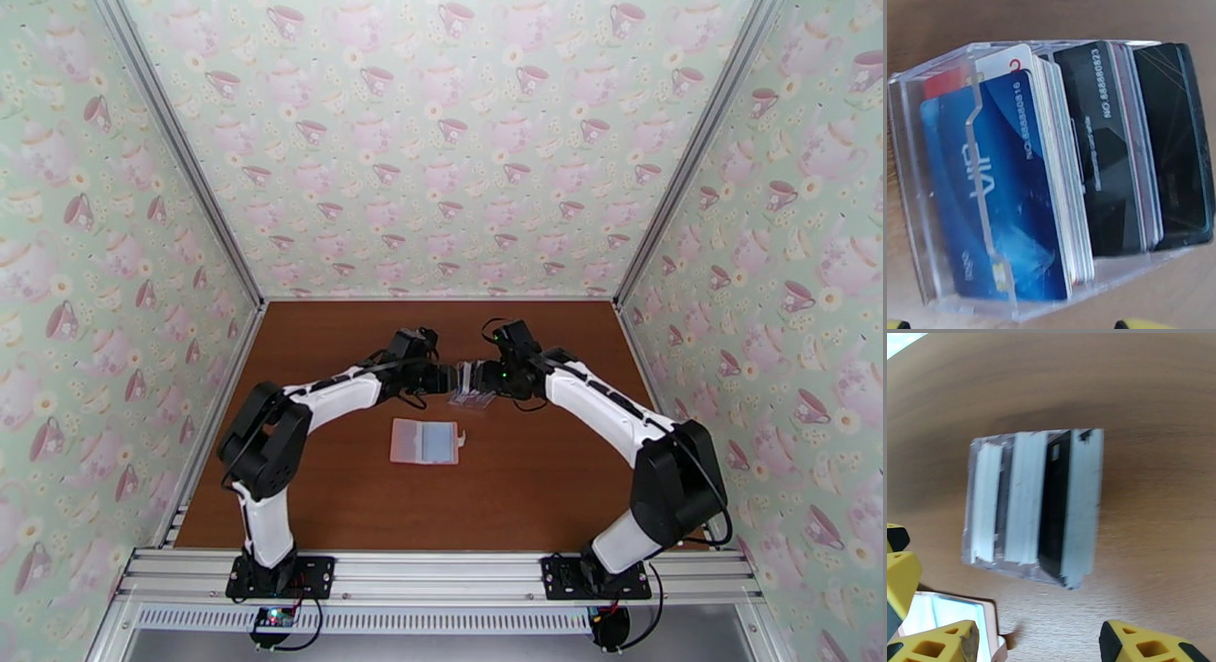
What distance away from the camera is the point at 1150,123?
0.526ft

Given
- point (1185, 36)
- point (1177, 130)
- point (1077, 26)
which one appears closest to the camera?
point (1177, 130)

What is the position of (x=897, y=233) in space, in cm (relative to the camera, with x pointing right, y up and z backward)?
(-6.3, -2.9, -15.2)

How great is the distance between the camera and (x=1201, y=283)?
0.30m

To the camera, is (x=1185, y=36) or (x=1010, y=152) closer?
(x=1010, y=152)

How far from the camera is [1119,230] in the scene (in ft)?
0.49

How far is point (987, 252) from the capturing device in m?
0.15

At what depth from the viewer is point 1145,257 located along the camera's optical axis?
0.16 metres

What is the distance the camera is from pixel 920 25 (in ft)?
0.54

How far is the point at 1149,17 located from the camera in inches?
10.98

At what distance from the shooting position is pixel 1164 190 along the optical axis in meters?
0.16

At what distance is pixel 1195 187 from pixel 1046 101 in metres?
0.08

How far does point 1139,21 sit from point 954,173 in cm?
19.1

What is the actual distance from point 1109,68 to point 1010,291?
0.307 feet

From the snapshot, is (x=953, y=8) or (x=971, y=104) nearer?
(x=971, y=104)

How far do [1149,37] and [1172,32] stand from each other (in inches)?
1.51

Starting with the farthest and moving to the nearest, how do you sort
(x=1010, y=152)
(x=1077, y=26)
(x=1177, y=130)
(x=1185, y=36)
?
(x=1185, y=36)
(x=1077, y=26)
(x=1177, y=130)
(x=1010, y=152)

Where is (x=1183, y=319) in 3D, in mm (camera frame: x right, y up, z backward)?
(107, -123, -280)

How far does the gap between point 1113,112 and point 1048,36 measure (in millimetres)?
85

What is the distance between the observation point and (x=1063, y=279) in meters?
0.14

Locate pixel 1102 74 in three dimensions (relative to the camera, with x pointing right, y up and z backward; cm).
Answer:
(2.0, 3.4, -14.8)

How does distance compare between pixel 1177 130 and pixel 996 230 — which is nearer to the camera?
pixel 996 230

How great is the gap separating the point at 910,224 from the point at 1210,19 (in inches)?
13.62
